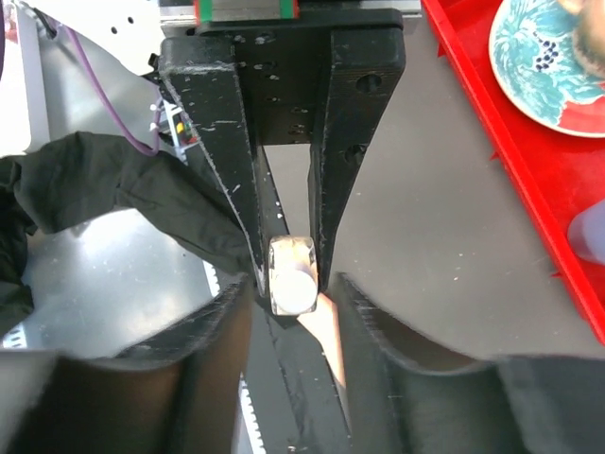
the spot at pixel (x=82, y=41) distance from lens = 62.1 cm
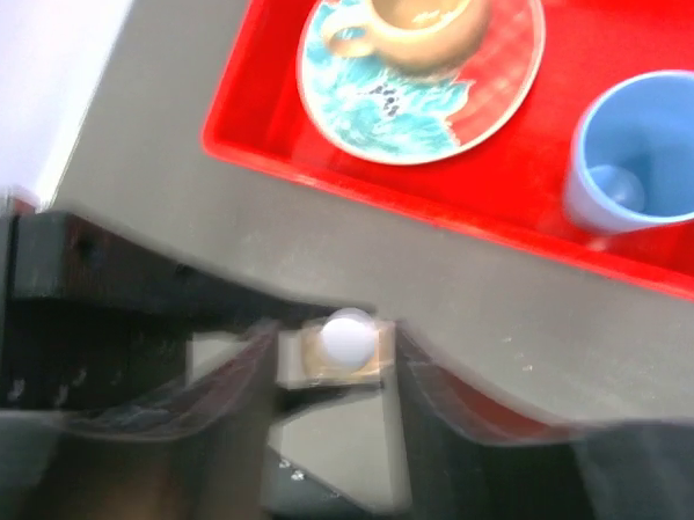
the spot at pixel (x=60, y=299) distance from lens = 11.2 cm
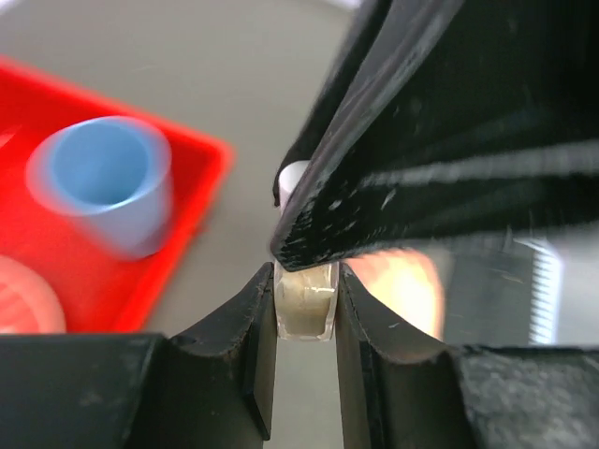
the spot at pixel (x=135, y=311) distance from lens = 28.7 cm
